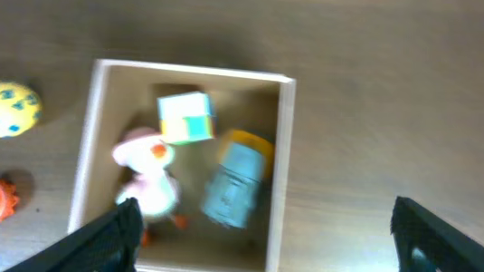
### State the lateral offset of the box at (251, 95) with respect to the gripper tips.
1.3 cm to the left.

### remaining TCP advance to the box at (251, 95)?
28.0 cm.

### How far forward of the tool tip is the colourful cube, along the tool axis?
21.7 cm.

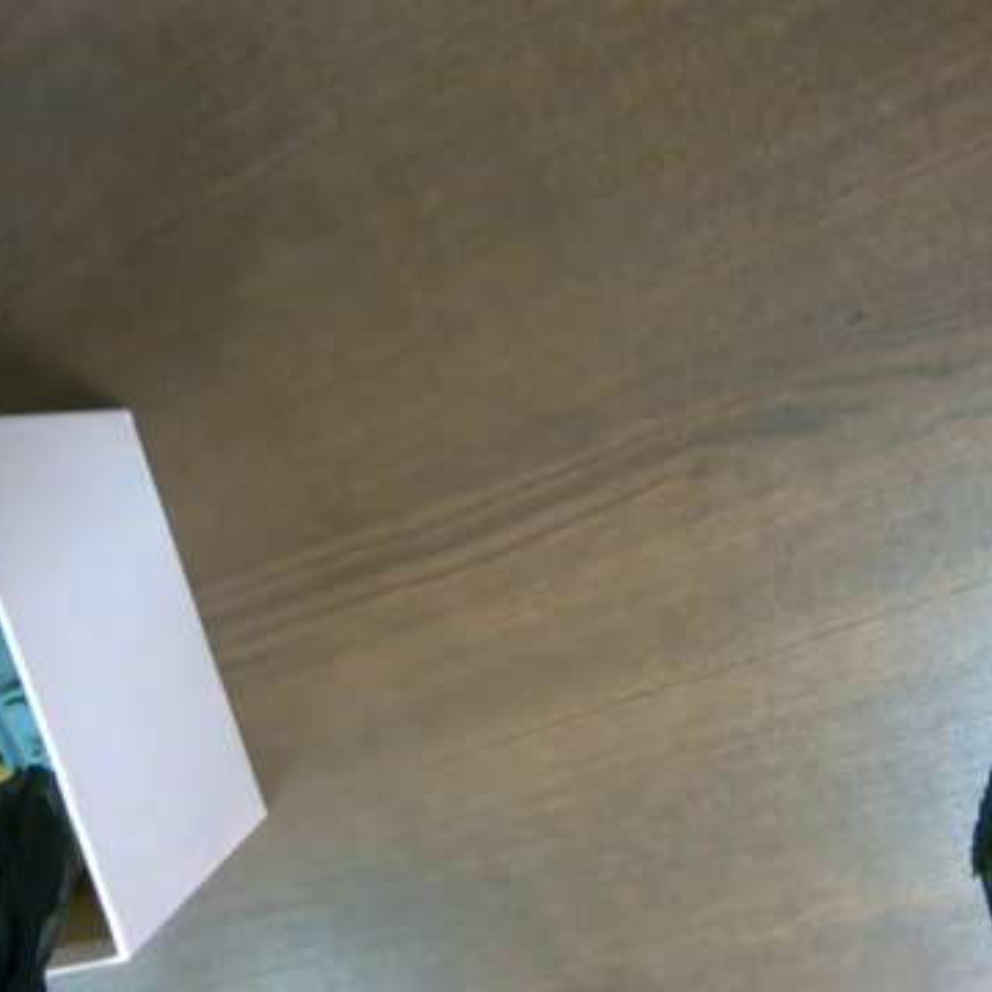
### State the lateral offset of the box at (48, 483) with respect to the gripper tips.
17.2 cm to the left.

### remaining TCP advance to the box?
23.2 cm.

